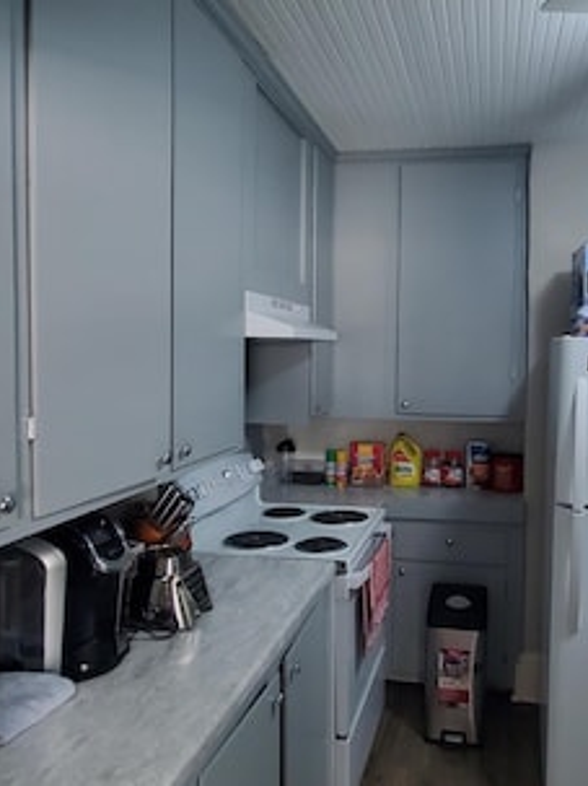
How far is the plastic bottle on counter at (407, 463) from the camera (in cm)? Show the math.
Edges: (405, 431), (405, 488)
Physical size ~ 26.7 cm
Size in the image = 488 - 431 = 57 px
Focal length ~ 640 px
Distance = focal length * physical size / size in the image = 640 * 26.7 / 57 = 299.8 cm
